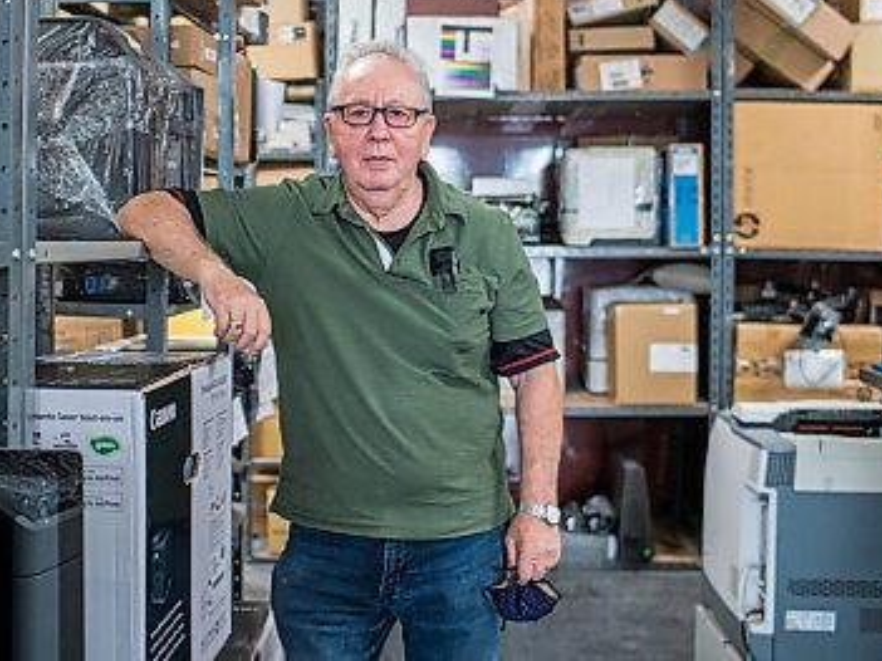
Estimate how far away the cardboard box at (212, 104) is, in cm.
288.8
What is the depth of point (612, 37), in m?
4.125
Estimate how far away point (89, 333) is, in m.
3.322
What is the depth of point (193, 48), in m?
2.529
